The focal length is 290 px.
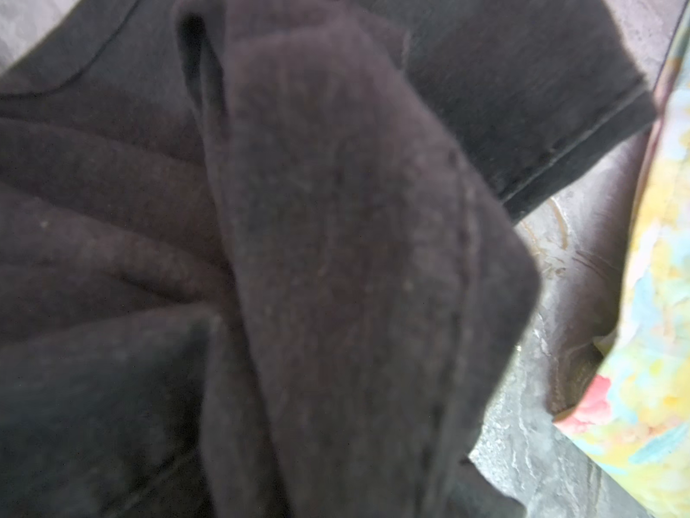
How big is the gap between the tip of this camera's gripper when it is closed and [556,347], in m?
0.133

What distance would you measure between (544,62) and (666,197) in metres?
0.106

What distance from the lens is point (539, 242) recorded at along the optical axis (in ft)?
0.497

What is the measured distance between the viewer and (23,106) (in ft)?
0.352

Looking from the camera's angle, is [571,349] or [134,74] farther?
[571,349]

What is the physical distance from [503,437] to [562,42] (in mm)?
166

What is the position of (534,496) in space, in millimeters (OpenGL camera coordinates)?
(103, -121, -167)

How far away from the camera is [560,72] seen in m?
0.085

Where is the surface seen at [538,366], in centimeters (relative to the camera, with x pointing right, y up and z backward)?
(10.0, -5.2, -15.9)

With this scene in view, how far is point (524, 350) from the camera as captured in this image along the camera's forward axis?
0.157m

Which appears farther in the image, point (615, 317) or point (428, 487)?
point (615, 317)

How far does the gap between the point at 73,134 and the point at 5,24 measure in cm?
5.8

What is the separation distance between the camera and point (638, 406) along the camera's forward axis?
0.141 metres

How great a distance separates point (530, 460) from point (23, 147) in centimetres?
26.9

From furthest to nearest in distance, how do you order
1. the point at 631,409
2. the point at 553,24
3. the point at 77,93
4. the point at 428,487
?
the point at 631,409
the point at 77,93
the point at 553,24
the point at 428,487

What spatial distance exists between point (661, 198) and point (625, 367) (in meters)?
0.073

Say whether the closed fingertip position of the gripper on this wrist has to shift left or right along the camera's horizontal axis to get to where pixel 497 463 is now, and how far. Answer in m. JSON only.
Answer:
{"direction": "right", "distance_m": 0.087}

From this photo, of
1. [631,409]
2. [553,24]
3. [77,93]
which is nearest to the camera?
[553,24]

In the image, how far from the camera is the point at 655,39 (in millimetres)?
149

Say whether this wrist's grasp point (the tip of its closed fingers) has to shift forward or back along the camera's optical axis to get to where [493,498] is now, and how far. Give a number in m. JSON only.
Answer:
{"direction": "back", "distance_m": 0.032}

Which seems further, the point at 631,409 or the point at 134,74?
the point at 631,409

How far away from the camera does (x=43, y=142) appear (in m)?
0.103

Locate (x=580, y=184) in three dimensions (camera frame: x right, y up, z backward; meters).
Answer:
(0.116, 0.035, -0.151)

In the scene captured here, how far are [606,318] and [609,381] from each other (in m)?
0.037

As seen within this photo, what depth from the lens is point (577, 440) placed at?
0.503 feet

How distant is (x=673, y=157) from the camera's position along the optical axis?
0.141 metres

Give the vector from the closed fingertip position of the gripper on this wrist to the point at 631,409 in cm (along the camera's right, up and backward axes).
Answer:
(13.7, -1.5, -4.7)
